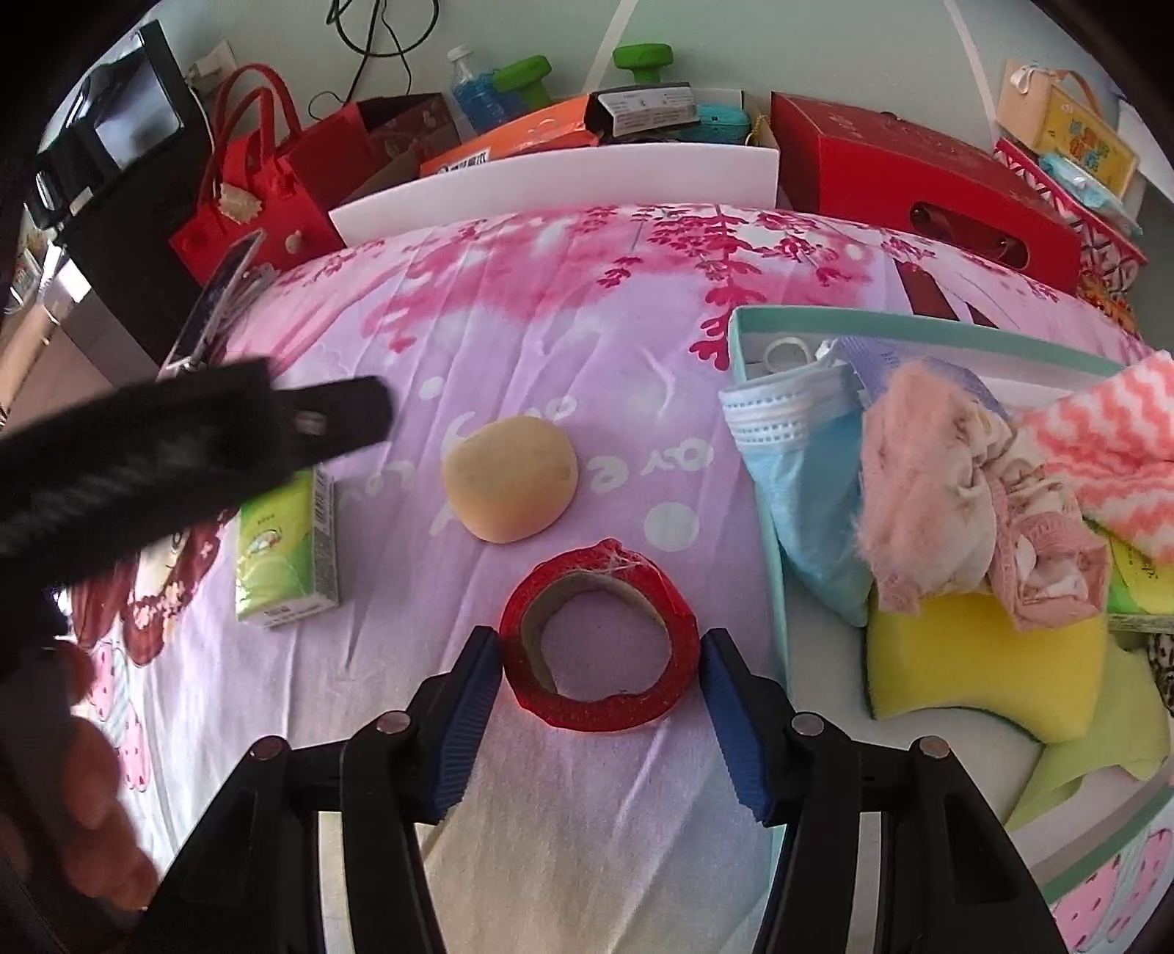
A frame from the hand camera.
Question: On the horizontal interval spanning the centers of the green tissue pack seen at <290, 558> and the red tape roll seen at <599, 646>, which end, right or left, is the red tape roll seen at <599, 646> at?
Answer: Right

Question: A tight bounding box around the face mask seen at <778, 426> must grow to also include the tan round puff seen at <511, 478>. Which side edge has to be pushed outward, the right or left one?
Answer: Left

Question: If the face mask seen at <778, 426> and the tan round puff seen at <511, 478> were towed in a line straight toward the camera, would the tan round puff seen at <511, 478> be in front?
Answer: No

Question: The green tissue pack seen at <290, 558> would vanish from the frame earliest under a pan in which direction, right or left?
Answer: Right

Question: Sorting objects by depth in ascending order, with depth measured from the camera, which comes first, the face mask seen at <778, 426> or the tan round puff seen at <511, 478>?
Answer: The face mask

